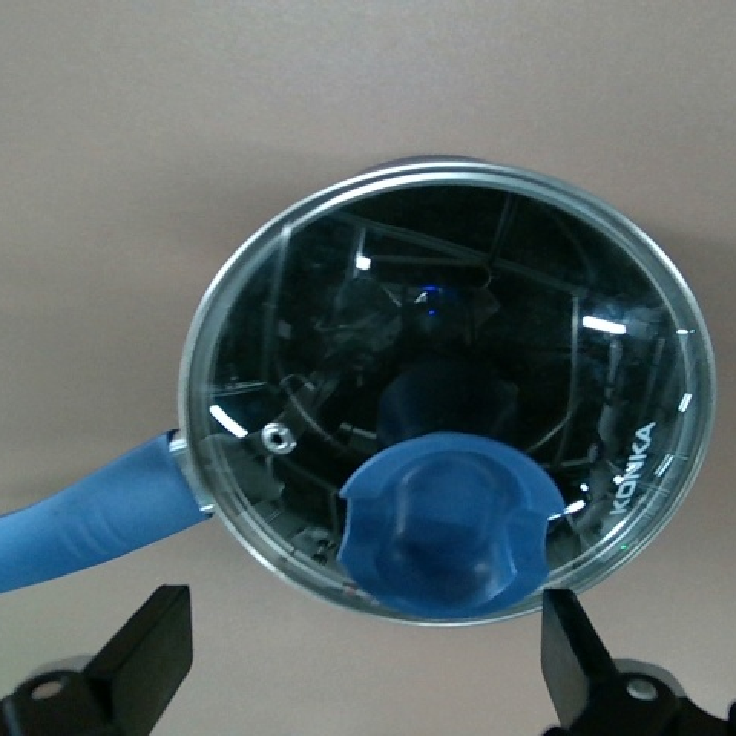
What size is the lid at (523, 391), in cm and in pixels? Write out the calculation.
Actual size: about 17.6 cm
Endpoints: (181, 391), (713, 391)
Size in pixels = 713 - 181 = 532 px
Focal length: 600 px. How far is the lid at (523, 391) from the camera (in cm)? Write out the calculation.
Distance from the camera = focal length * actual size / size in pixels = 600 * 17.6 / 532 = 19.8 cm
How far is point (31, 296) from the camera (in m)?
0.265
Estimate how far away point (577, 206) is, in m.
0.171
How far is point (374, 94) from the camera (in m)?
0.227
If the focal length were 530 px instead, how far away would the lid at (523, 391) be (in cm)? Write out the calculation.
Distance from the camera = focal length * actual size / size in pixels = 530 * 17.6 / 532 = 17.5 cm
